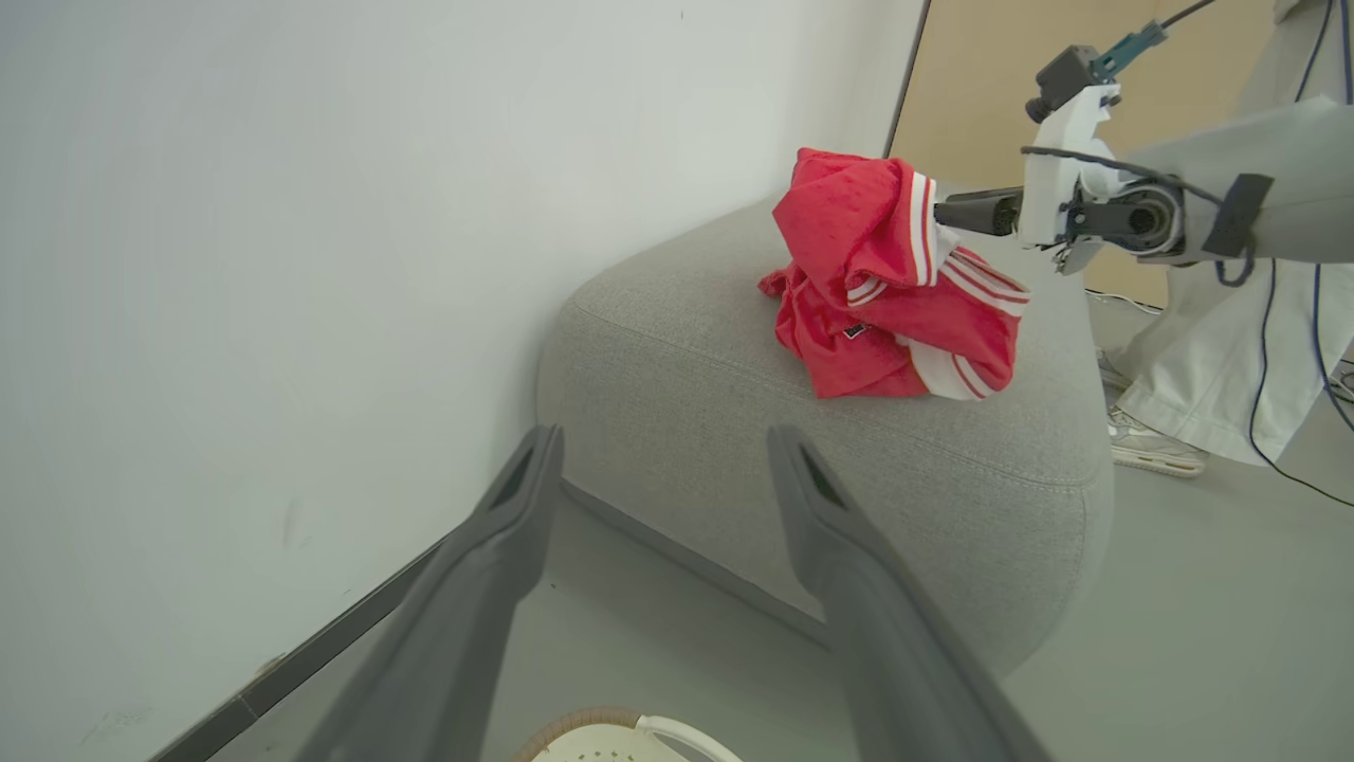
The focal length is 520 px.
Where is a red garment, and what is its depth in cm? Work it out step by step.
Pixel: (900, 310)
Edges: (882, 395), (909, 167)
Size in the image = sqrt((909 - 882)^2 + (395 - 167)^2) = 230 px
Real size ≈ 17.0 cm
Distance from the camera = focal length * real size / size in the image = 520 * 17.0 / 230 = 38.4 cm
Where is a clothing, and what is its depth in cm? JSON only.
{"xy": [1187, 361], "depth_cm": 79.7}
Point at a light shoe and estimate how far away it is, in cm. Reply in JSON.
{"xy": [1145, 448], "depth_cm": 88.0}
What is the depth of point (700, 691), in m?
0.522
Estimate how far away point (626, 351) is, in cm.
49.7
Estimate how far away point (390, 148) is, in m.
0.389
